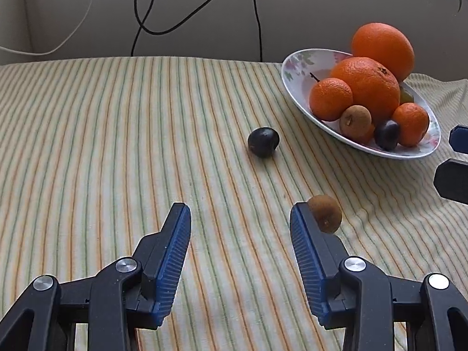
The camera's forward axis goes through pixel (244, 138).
Can you work out the 3D position of the dark plum relative to the camera? Please use x right, y up, z backward and give the numbers in m.
0.017, -0.005, -0.217
